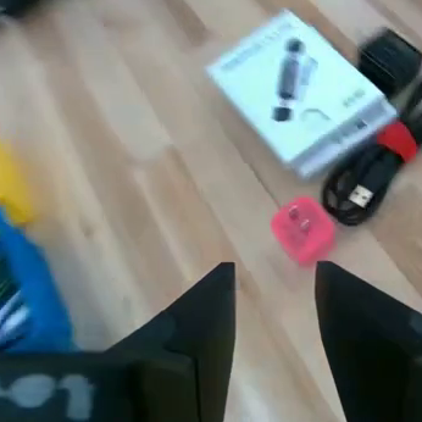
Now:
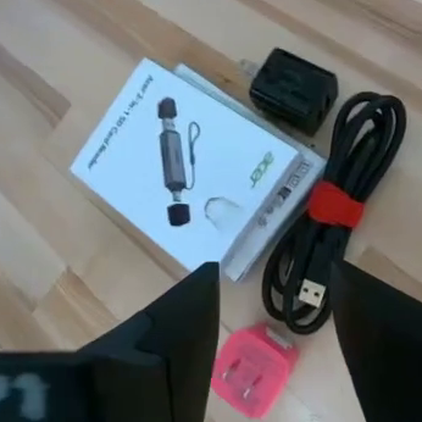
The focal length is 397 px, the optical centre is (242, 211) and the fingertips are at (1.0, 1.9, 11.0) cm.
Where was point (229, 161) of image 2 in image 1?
[331, 88]
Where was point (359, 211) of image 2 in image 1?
[413, 150]
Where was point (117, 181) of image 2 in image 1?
[240, 83]
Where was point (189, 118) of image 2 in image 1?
[309, 55]
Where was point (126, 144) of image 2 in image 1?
[255, 61]
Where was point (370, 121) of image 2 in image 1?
out of view
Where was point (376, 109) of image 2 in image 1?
out of view
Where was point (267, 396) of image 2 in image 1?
[311, 243]
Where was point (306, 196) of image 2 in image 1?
[376, 131]
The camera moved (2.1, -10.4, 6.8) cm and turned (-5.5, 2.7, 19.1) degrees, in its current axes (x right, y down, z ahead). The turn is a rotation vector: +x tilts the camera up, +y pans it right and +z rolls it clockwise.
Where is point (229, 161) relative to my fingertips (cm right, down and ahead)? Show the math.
Match in image 1: (331, 88)
Lens distortion: small
With the camera's turn undone = (331, 88) rotated by (5.5, -2.7, -19.1) degrees = (262, 26)
Disparity in y = 26 - 161 = -135 px
Pixels from centre = 26 - 211 = -185 px
Depth = (focal length · move down - pixels from centre · move ahead) / disparity = (397 · (-10.4) - (-185) · 6.8) / (-135) = (-4128.8 - (-1258)) / (-135) = -2870.8 / (-135) = 21.3 cm
Right of the camera = (x - centre x) · depth / focal length = (229 - 242) · 21.3 / 397 = -0.7 cm
Down from the camera = (y - centre y) · depth / focal length = (161 - 211) · 21.3 / 397 = -2.7 cm
Offset = (right, down, depth) - fingertips = (-0.7, -2.7, 21.3) - (1.0, 1.9, 11.0) = (-1.7, -4.6, 10.3) cm
Between the fingers? no
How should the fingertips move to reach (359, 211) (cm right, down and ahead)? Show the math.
Match in image 1: (413, 150)
Lens distortion: small
With the camera's turn undone = (413, 150) rotated by (5.5, -2.7, -19.1) degrees = (360, 62)
Disparity in y = 62 - 211 = -149 px
Pixels from centre = 62 - 211 = -149 px
Depth = (focal length · move down - pixels from centre · move ahead) / disparity = (397 · (-10.4) - (-149) · 6.8) / (-149) = (-4128.8 - (-1013.2)) / (-149) = -3115.6 / (-149) = 20.9 cm
Right of the camera = (x - centre x) · depth / focal length = (359 - 242) · 20.9 / 397 = 6.2 cm
Down from the camera = (y - centre y) · depth / focal length = (211 - 211) · 20.9 / 397 = 0.0 cm
Offset = (right, down, depth) - fingertips = (6.2, 0.0, 20.9) - (1.0, 1.9, 11.0) = (5.2, -1.9, 9.9) cm
Between the fingers? no
